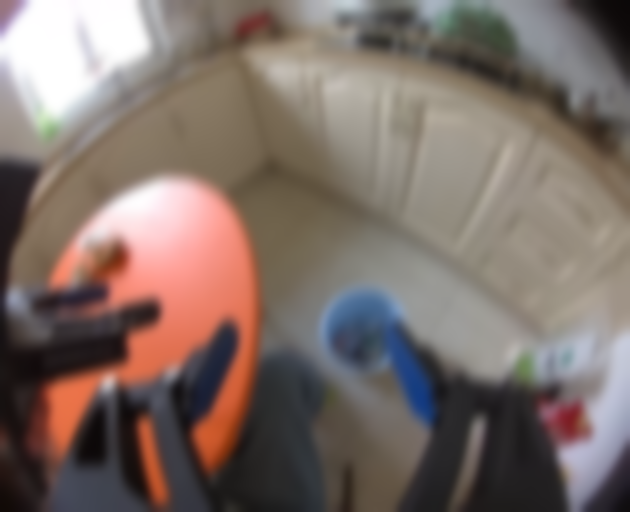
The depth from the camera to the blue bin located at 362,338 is 82.5 centimeters.
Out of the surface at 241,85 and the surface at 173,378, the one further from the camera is the surface at 241,85.
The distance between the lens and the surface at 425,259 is 101.4 centimeters.
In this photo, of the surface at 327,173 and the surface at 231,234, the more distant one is the surface at 327,173.
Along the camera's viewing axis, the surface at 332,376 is 81.2 centimeters out.
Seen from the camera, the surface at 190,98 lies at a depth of 80.9 centimeters.
